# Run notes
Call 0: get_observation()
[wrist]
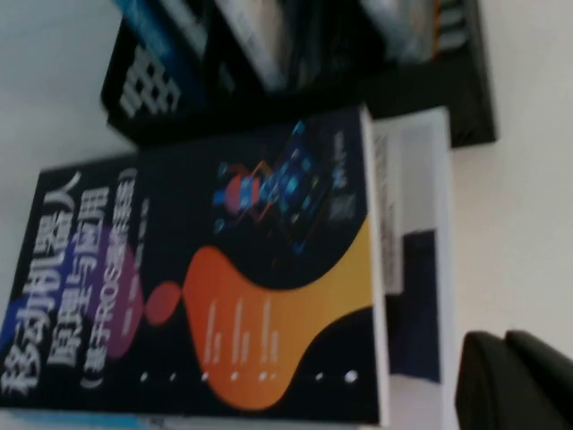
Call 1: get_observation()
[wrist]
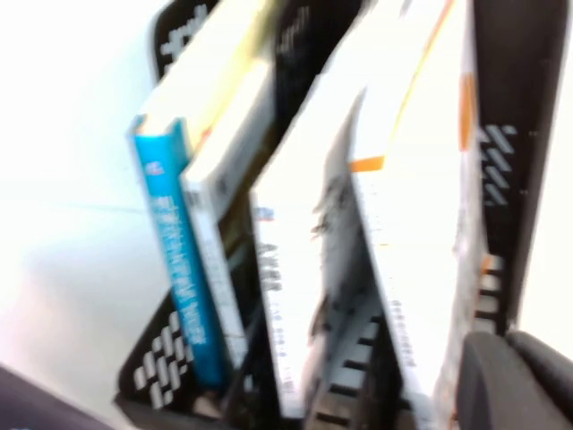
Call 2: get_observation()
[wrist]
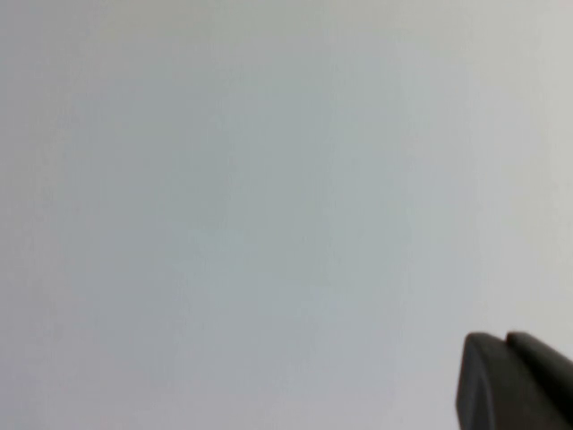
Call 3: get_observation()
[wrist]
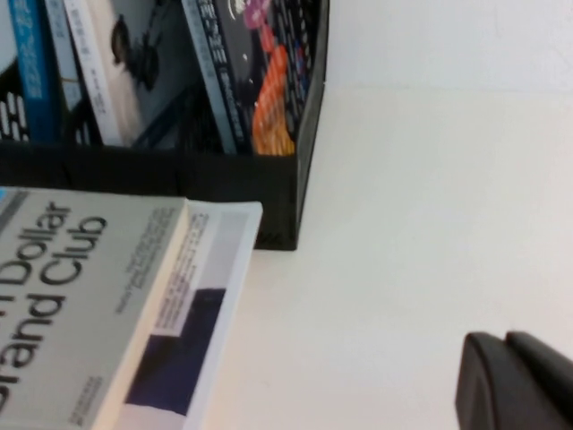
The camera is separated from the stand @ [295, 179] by 14.5 inches.
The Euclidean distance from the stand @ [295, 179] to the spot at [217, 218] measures 2.4 inches.
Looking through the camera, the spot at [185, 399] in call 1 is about 16.8 inches away.
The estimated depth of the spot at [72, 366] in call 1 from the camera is 19.5 inches.
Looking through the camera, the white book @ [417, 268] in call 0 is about 11.5 inches away.
